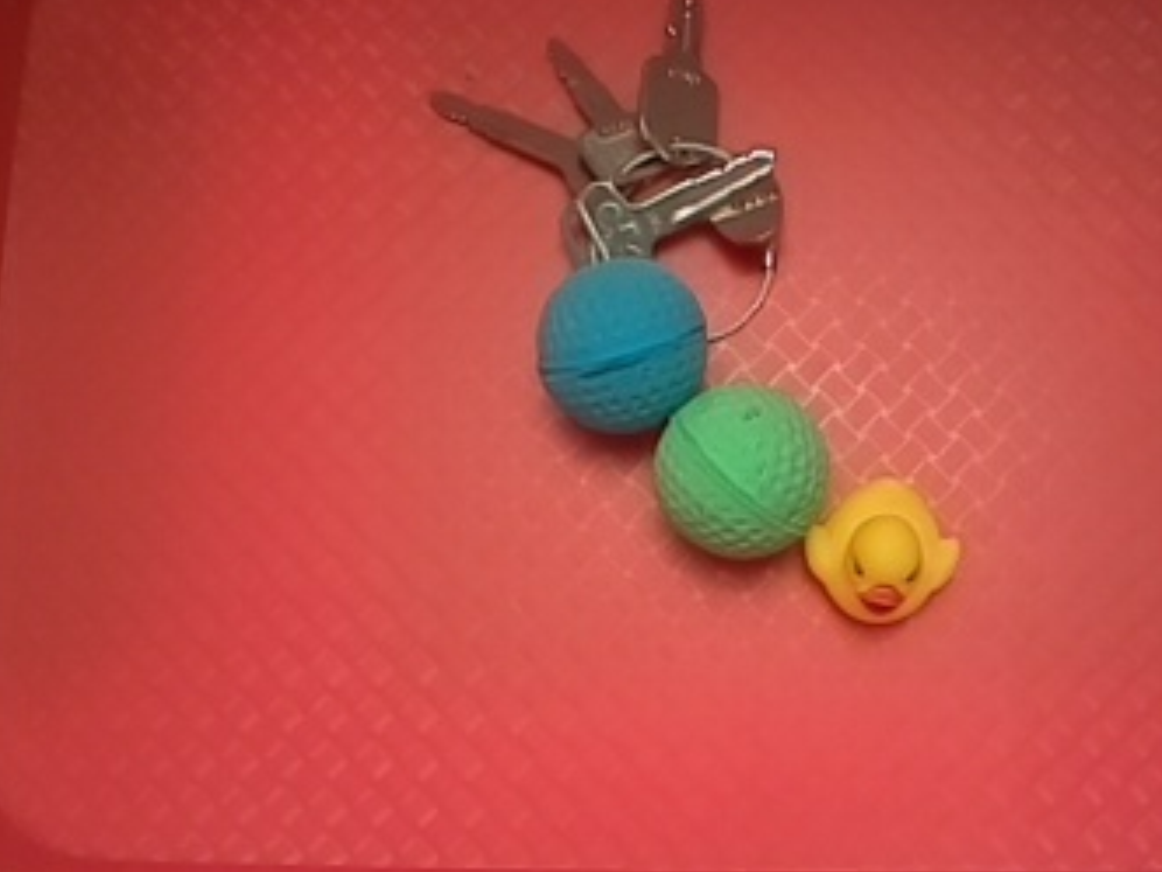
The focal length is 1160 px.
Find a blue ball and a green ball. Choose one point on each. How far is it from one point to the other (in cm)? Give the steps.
Blue ball: at (624, 351), depth ≈ 25.7 cm
Green ball: at (740, 478), depth ≈ 25.6 cm
Difference in the image plane ≈ 3.8 cm
Depth difference = 25.7 - 25.6 = 0.1 cm
Straight-line distance = sqrt(difference in the image plane^2 + depth difference^2) = sqrt(3.8^2 + 0.1^2) = 3.8 cm
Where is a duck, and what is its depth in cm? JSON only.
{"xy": [883, 551], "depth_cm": 26.0}
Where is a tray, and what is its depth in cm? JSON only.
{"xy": [85, 761], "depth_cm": 28.6}
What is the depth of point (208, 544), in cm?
29.0
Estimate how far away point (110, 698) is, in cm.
28.8
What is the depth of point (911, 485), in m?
0.280
